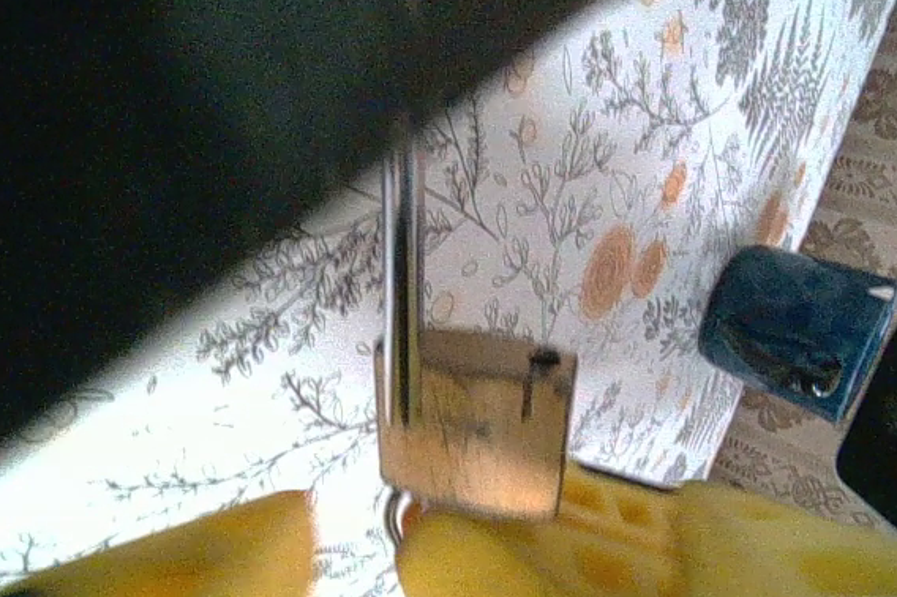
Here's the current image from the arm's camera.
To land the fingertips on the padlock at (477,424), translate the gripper 0.1 inches to the left, 0.6 inches up and 0.1 inches forward.
